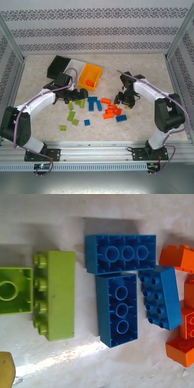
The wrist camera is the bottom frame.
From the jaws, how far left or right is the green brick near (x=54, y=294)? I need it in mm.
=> My estimate is 45 mm left.
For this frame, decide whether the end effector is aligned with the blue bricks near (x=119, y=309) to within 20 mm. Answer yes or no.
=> no
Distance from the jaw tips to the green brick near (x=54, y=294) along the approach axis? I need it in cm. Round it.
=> Roughly 6 cm ahead of the tips.
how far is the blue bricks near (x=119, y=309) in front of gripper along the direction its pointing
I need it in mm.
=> The blue bricks near (x=119, y=309): 101 mm.
